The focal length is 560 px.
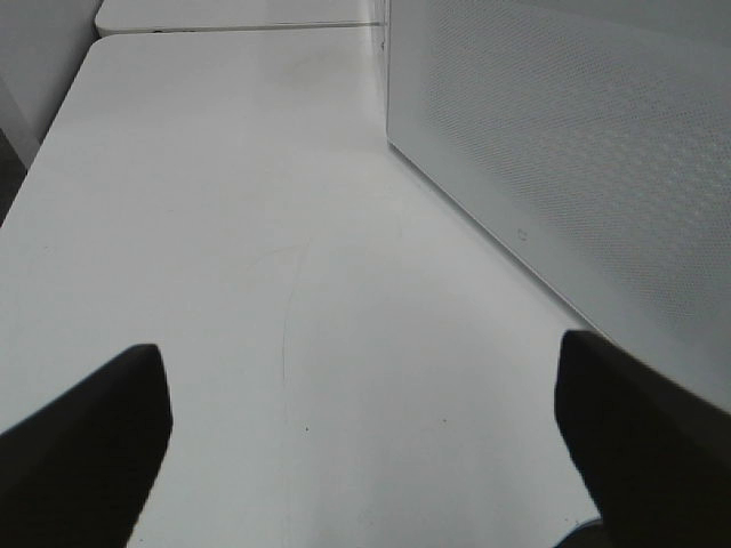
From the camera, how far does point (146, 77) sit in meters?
0.647

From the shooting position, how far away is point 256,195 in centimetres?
51.2

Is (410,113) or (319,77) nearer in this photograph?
(410,113)

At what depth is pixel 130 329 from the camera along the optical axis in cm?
41.9

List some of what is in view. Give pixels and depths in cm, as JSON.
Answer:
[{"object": "door panel", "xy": [572, 147], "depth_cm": 35.2}]

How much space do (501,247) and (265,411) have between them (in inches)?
8.96

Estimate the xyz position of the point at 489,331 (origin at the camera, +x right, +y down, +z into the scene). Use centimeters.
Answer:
(9.1, 6.0, 41.0)

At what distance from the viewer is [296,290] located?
0.438 m

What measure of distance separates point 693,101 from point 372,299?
0.245 meters

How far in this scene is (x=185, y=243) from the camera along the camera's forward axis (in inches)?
18.70

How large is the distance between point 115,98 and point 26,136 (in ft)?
0.317

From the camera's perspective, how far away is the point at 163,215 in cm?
49.7

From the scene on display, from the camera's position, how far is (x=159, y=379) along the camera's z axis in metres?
0.117

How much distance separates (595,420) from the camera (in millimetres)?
106

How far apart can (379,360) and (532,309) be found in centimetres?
12.2

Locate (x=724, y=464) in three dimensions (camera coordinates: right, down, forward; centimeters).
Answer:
(4.5, 2.7, 7.2)

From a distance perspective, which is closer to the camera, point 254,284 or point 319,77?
point 254,284

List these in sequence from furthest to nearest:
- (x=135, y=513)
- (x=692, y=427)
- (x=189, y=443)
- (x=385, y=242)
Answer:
(x=385, y=242) → (x=189, y=443) → (x=135, y=513) → (x=692, y=427)
